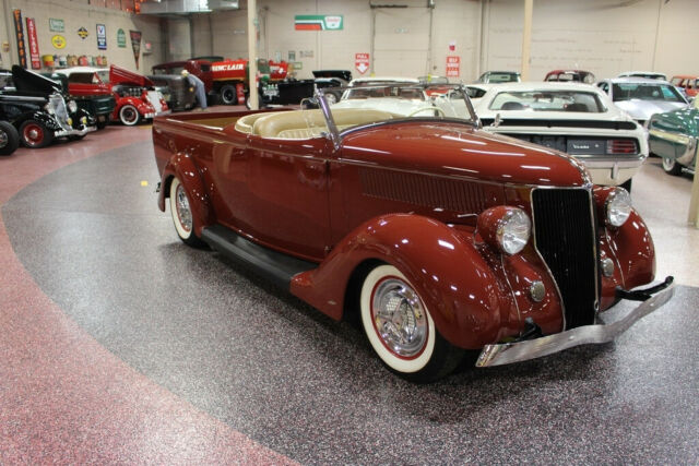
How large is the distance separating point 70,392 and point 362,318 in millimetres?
1432

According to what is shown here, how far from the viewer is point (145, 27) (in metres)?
21.9

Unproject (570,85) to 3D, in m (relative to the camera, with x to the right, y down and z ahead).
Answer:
(2.88, -1.92, 7.18)

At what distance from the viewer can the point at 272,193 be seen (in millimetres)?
3584

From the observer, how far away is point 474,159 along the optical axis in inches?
104

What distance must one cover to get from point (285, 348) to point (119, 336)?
974 millimetres

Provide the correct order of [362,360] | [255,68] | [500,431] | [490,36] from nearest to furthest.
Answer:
[500,431], [362,360], [255,68], [490,36]

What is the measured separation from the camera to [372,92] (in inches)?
141

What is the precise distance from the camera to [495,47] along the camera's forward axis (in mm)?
21594

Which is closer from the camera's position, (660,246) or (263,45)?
(660,246)

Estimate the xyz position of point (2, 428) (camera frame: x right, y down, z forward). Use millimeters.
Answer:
(-1457, 821, 2316)

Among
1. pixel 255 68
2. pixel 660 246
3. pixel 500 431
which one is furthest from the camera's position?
pixel 255 68

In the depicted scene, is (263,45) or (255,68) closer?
(255,68)

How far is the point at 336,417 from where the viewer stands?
2389mm

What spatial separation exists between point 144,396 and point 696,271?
396 centimetres

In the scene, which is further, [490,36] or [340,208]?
[490,36]

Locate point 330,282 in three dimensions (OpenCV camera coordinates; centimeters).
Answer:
(-10, 25, 281)

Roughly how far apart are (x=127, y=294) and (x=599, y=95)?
5.99m

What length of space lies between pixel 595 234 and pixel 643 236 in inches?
21.4

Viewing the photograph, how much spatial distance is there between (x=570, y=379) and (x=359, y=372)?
40.4 inches

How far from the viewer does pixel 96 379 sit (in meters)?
2.70

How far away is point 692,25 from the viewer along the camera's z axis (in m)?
20.2

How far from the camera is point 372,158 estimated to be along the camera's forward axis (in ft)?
9.59
